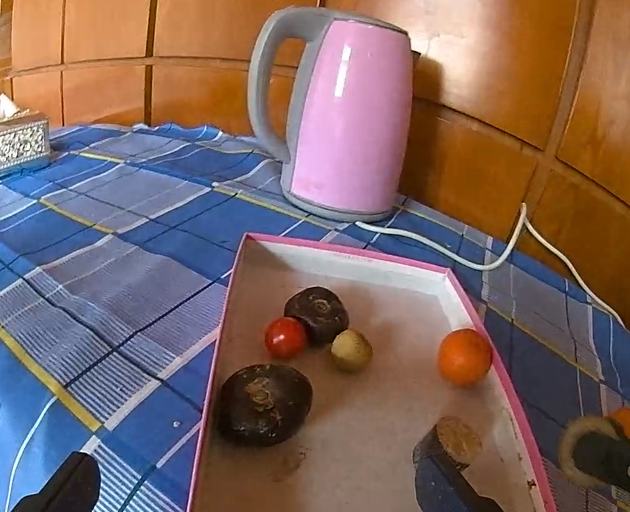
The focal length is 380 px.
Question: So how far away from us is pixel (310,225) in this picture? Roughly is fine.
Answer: 42 cm

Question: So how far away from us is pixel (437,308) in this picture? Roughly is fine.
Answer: 33 cm

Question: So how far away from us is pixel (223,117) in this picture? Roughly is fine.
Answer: 70 cm

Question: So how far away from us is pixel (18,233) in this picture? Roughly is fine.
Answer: 32 cm

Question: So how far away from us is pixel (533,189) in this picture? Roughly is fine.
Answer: 51 cm

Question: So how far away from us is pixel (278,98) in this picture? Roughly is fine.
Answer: 63 cm

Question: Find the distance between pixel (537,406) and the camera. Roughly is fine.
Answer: 26 cm

